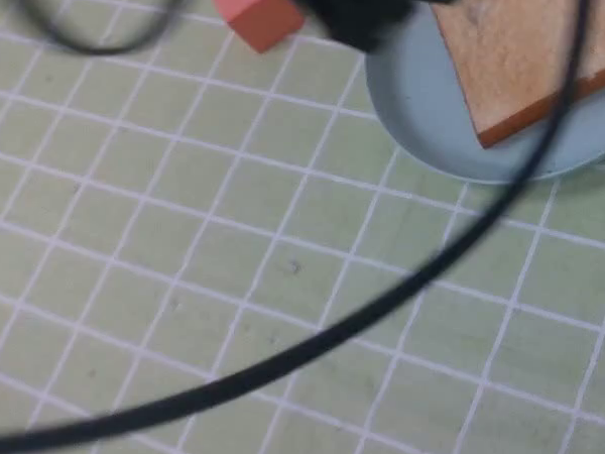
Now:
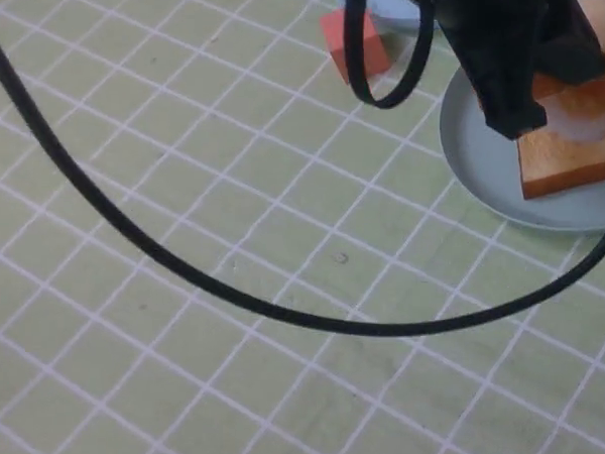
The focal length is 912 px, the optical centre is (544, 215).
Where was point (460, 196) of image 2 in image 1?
[408, 163]
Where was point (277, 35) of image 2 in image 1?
[171, 19]
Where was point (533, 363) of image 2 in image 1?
[532, 347]
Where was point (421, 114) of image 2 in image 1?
[348, 73]
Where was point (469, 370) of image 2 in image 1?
[460, 371]
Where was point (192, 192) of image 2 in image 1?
[116, 226]
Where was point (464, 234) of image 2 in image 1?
[423, 208]
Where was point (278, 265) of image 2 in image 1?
[225, 292]
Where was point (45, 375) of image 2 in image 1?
out of view
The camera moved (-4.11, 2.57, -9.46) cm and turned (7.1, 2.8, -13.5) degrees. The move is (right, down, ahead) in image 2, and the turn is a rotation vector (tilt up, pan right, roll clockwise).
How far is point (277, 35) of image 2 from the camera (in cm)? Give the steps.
Match in image 1: (171, 19)
Lens distortion: small
Without the rotation = (171, 19) rotated by (-7.1, -2.8, 13.5) degrees = (171, 45)
Disparity in x = 171 - 277 = -106 px
Pixels from centre = 171 - 544 = -373 px
Depth = (focal length * move right - pixels from centre * move ahead) / disparity = (912 * (-4.11) - (-373) * (-9.46)) / (-106) = (-3748.32 - 3528.58) / (-106) = -7276.9 / (-106) = 68.6 cm
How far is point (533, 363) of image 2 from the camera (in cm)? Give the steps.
Match in image 1: (532, 347)
Lens distortion: small
Without the rotation = (532, 347) rotated by (-7.1, -2.8, 13.5) degrees = (442, 453)
Disparity in x = 442 - 533 = -91 px
Pixels from centre = 442 - 544 = -102 px
Depth = (focal length * move right - pixels from centre * move ahead) / disparity = (912 * (-4.11) - (-102) * (-9.46)) / (-91) = (-3748.32 - 964.92) / (-91) = -4713.24 / (-91) = 51.8 cm
